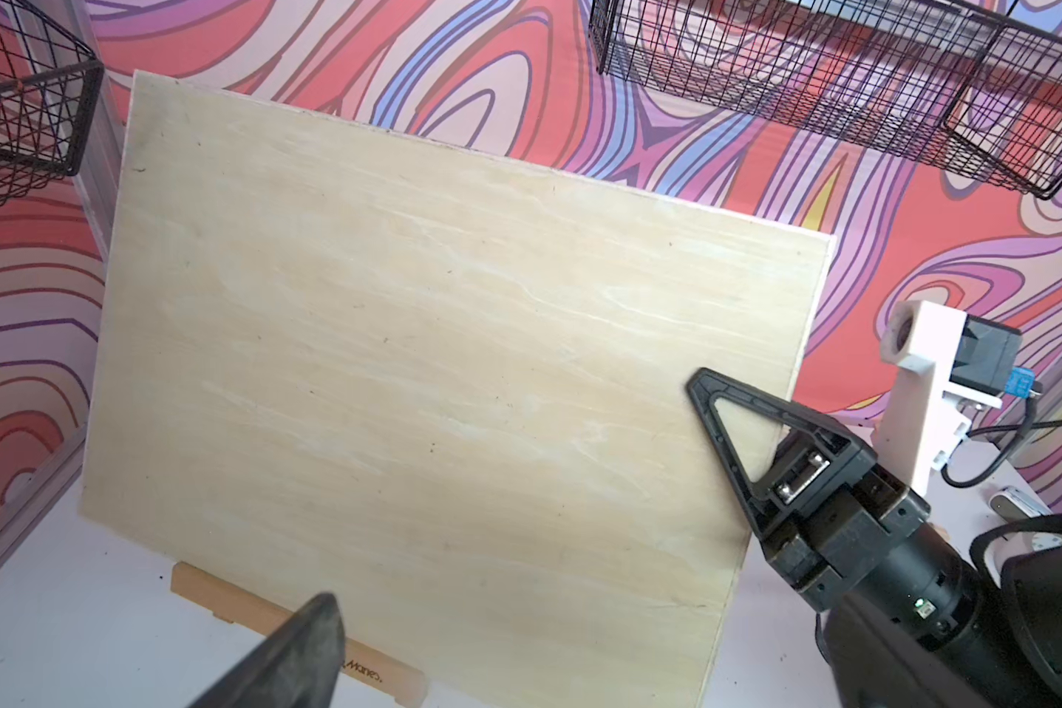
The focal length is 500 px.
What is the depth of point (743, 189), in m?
0.569
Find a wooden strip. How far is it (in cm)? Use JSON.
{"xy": [233, 604], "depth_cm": 33.7}
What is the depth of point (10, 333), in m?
0.430
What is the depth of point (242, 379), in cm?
31.0
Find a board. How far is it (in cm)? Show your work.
Pixel: (411, 333)
Edge pixels: (368, 643), (485, 155)
Apparent size = √((485 - 368)² + (643 - 155)²) = 502 px
Real size ≈ 28.9 cm
Depth = focal length × real size / apparent size = 500 × 28.9 / 502 = 28.8 cm
